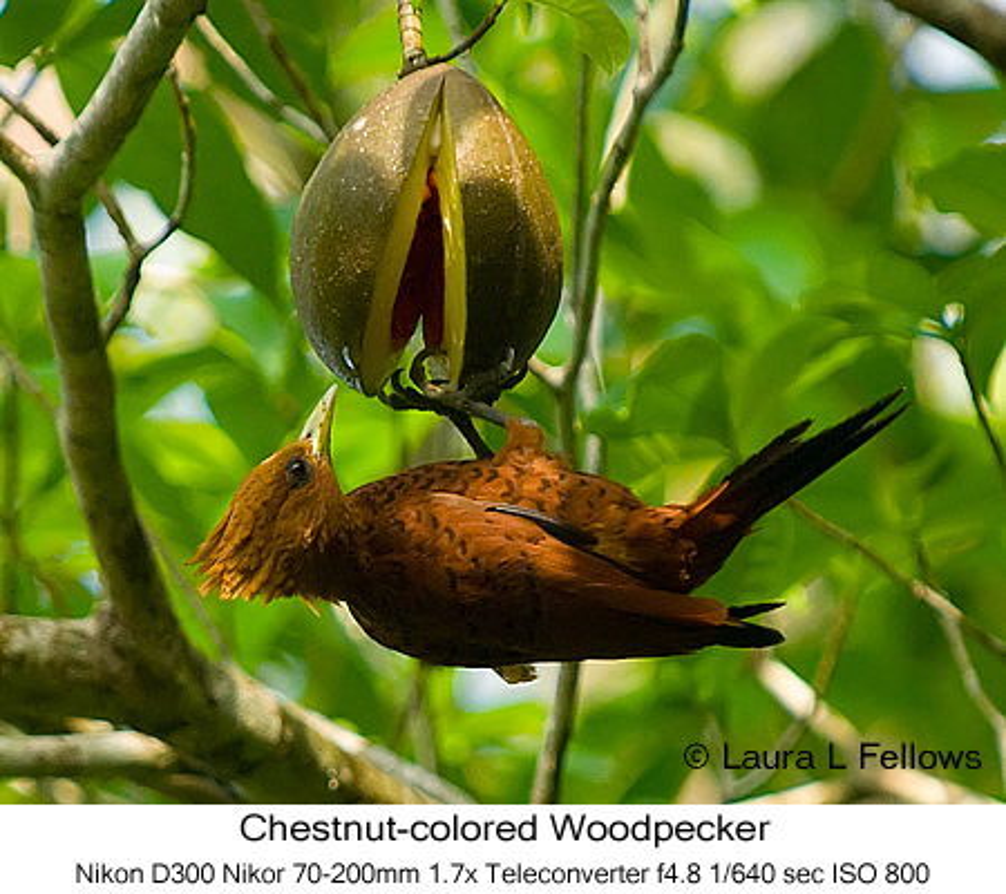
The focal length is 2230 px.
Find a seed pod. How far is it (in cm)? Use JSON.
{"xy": [425, 235], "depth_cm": 59.2}
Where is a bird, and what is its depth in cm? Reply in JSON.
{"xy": [513, 548], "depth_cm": 62.5}
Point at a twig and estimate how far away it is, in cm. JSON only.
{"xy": [571, 450], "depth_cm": 74.9}
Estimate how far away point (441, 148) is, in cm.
56.8
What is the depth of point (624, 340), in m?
0.941
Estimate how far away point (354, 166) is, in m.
0.564
